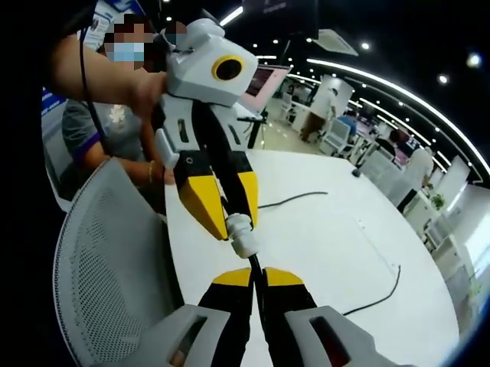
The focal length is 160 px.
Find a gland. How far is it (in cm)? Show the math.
Location: (240, 235)
Edges: (235, 213), (248, 257)
Size in the image = √((248 - 235)² + (257 - 213)²) = 46 px
True size ≈ 3.3 cm
Depth = focal length × true size / size in the image = 160 × 3.3 / 46 = 11.5 cm
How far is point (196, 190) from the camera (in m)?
0.11
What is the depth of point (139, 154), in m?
0.58
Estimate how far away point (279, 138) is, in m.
3.17
